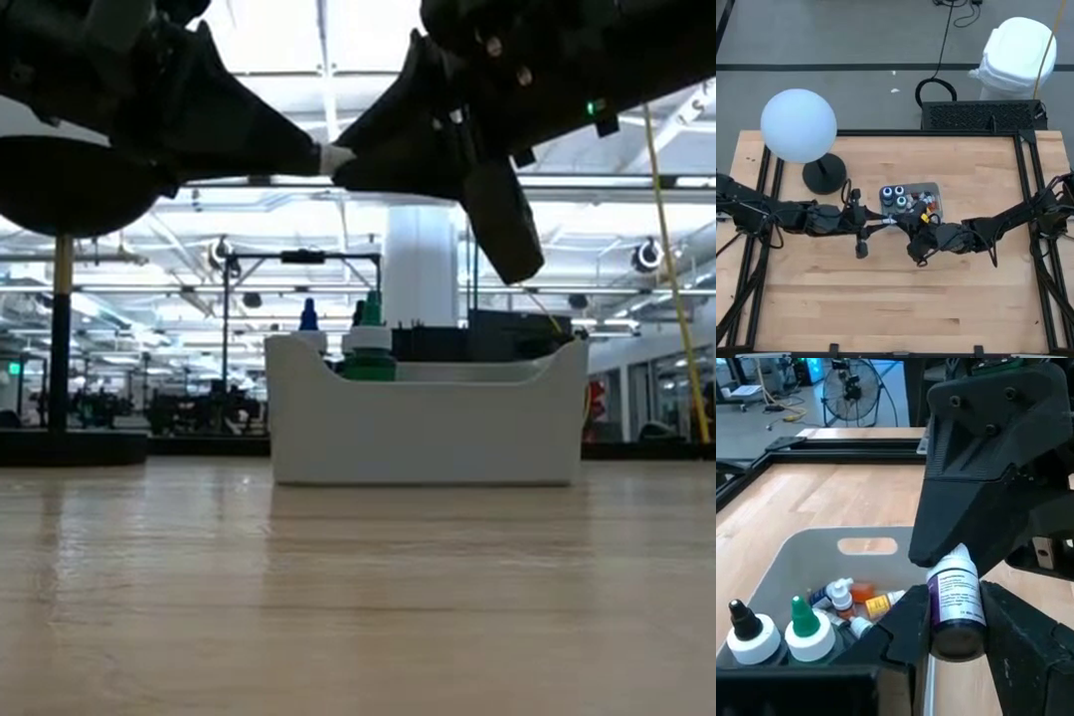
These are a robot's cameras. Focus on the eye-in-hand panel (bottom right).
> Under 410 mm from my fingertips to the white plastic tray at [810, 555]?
Yes
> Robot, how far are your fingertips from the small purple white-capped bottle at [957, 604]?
13 mm
